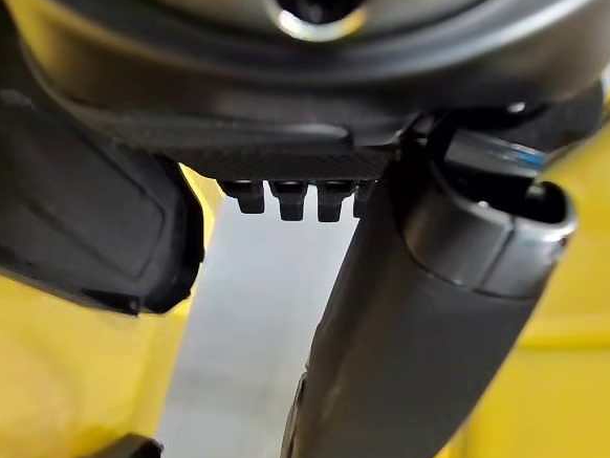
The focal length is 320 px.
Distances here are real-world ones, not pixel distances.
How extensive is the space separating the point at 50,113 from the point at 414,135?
19.4 centimetres

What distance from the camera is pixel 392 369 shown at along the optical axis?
63mm

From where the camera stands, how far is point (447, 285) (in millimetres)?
55

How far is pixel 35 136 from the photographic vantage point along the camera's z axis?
0.164 meters

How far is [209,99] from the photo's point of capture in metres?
0.054

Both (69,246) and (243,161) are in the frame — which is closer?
(243,161)

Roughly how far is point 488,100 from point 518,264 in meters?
0.027

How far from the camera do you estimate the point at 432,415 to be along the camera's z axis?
0.064m

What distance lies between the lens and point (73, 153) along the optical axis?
0.622ft

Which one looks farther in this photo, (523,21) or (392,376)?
(392,376)

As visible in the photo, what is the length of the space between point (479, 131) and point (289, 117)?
0.107 ft

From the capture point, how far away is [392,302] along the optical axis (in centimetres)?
6.0

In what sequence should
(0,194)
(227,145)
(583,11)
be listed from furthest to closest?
(0,194)
(227,145)
(583,11)

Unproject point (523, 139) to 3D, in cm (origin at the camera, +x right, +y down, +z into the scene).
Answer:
(3.7, -1.5, 5.4)

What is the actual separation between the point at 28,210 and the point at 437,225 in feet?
0.654

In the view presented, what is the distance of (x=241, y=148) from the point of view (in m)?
0.066

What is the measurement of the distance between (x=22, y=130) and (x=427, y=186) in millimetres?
192

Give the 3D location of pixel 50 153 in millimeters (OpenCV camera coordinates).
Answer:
(-135, -40, 175)

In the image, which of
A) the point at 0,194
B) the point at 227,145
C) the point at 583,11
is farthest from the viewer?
the point at 0,194

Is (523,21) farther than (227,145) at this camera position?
No

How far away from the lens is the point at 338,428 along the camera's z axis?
0.071 metres

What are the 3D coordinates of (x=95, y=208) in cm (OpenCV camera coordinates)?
(-13.6, -1.3, 21.3)
